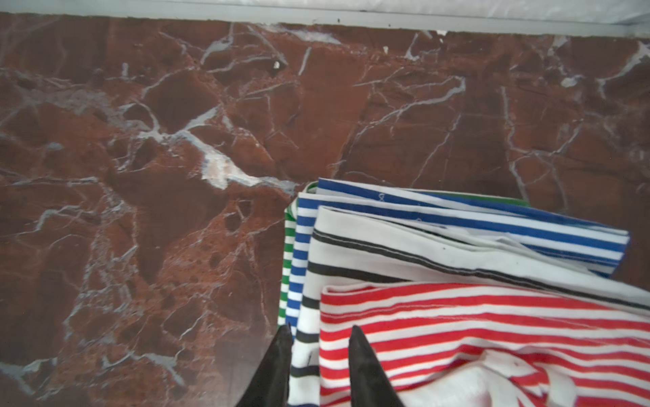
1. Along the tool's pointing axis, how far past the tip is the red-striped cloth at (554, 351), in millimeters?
13 mm
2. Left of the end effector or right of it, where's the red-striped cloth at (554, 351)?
right
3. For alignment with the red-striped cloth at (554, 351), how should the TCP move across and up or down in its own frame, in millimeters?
right by 123 mm, down by 30 mm
